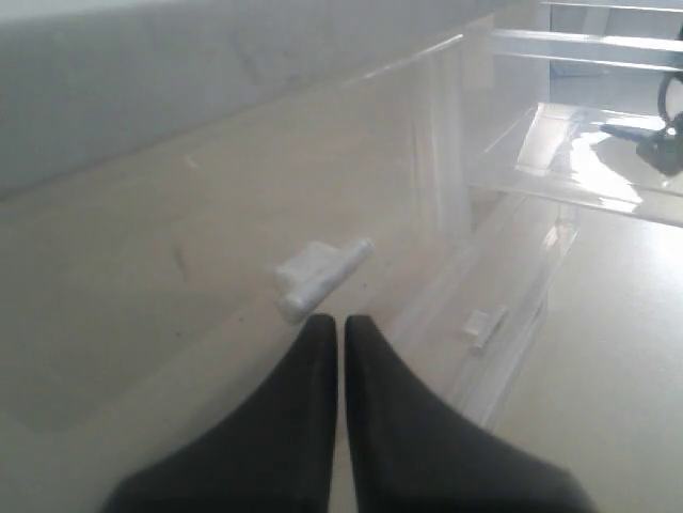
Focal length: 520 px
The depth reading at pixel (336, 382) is 9.9 cm.
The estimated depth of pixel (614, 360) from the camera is 31.7 cm.
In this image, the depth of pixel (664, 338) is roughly 32.6 cm.
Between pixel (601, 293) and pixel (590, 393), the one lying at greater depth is pixel (601, 293).
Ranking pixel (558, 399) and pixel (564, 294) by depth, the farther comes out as pixel (564, 294).
